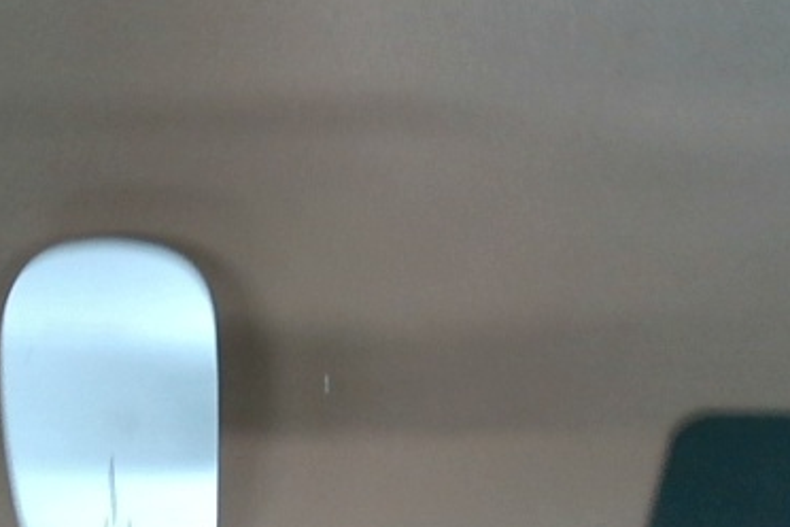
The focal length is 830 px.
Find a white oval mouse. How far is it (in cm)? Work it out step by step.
Pixel: (109, 383)
Edge pixels: (3, 414), (217, 414)
Span in pixels = 217 - 3 = 214 px
Actual span ~ 5.8 cm
Depth = focal length * actual span / span in pixels = 830 * 5.8 / 214 = 22.5 cm
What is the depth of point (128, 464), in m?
0.230
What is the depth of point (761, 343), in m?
0.233
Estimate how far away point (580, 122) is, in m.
0.208
